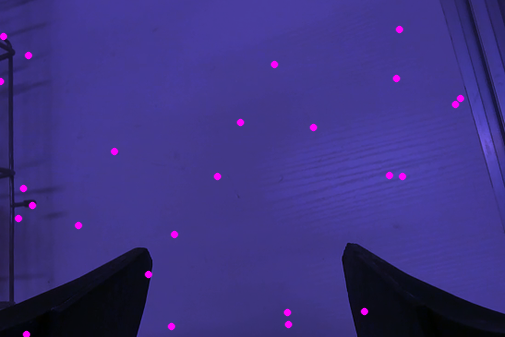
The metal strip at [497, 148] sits 26 centimetres from the camera.
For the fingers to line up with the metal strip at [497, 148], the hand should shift 18 centimetres right.
